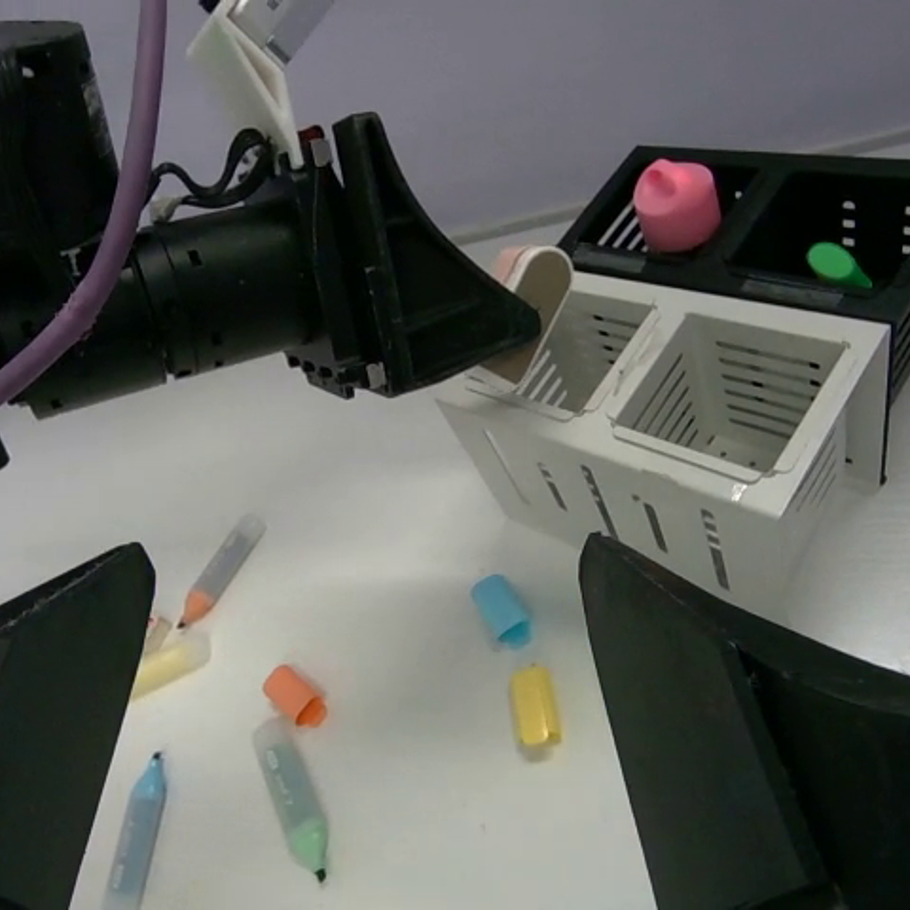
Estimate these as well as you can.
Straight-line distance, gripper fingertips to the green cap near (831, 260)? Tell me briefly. Estimated at 32.8 centimeters.
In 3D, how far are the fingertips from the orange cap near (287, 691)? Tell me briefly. 36.0 centimeters from the fingertips.
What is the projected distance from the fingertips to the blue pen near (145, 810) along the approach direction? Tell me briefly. About 5.4 centimeters along the axis.
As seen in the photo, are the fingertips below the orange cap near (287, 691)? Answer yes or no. No.
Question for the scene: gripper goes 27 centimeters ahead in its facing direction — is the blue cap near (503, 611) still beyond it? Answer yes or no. No
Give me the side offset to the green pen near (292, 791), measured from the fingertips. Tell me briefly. 5.2 centimeters left, roughly.
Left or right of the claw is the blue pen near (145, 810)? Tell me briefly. left
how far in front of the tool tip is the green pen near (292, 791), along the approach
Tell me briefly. The green pen near (292, 791): 5.3 centimeters.
